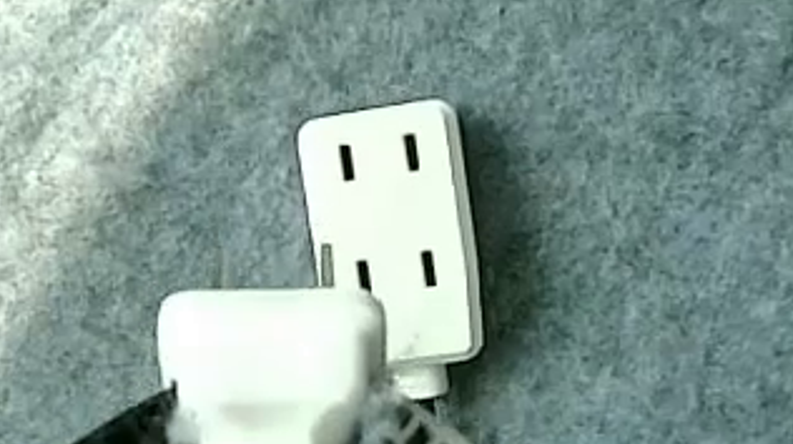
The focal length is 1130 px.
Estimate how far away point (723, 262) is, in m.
0.220
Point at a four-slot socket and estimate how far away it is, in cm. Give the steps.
Location: (390, 229)
Edges: (318, 264), (474, 242)
Apparent size = √((474 - 318)² + (264 - 242)²) = 158 px
True size ≈ 2.9 cm
Distance from the camera = focal length · true size / apparent size = 1130 · 2.9 / 158 = 20.7 cm
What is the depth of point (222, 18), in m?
0.230
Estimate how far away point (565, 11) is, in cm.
22.0
